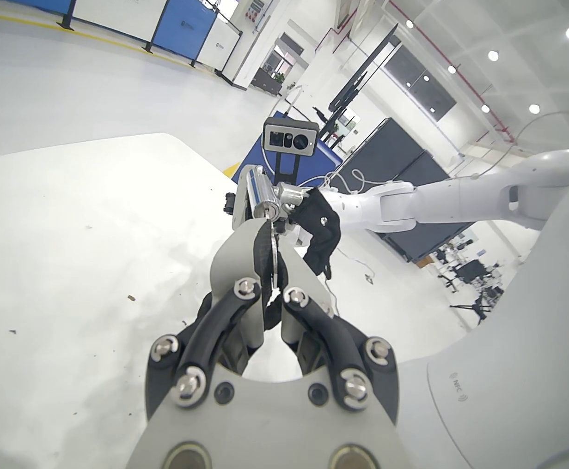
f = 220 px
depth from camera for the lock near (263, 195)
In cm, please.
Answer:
Close to 15.6 cm.
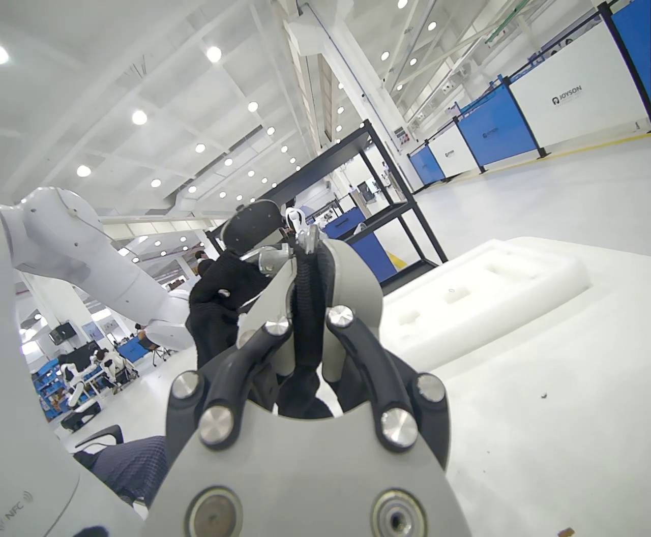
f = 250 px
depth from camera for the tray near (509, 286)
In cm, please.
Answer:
Close to 34.5 cm.
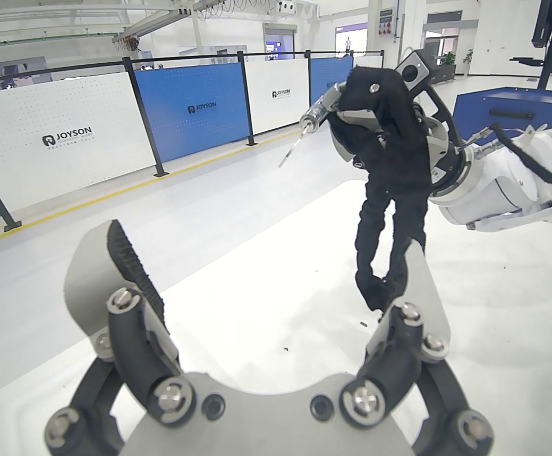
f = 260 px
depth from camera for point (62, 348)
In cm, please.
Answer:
Close to 106.8 cm.
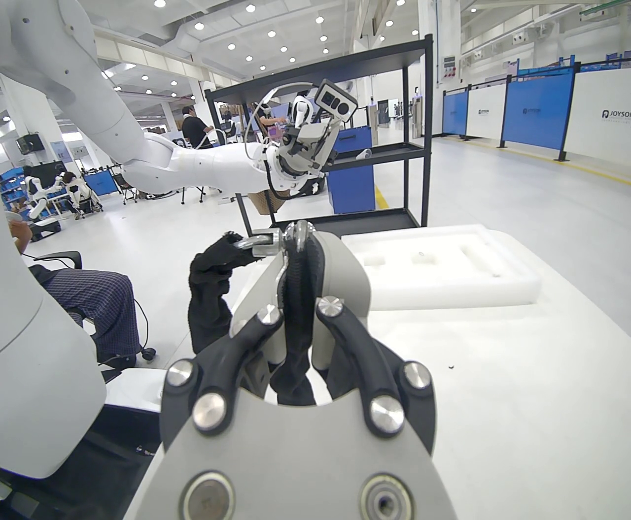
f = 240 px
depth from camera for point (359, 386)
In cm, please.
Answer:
Close to 6.5 cm.
